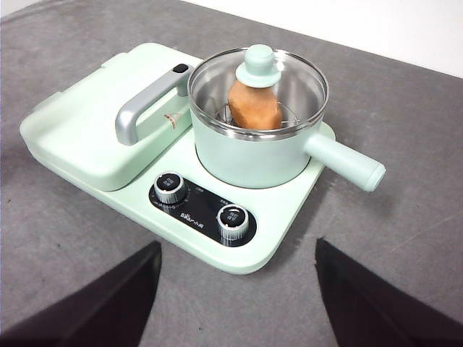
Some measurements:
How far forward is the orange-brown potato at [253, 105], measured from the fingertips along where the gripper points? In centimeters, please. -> Still 24.9 cm.
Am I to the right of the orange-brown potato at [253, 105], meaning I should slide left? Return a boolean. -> False
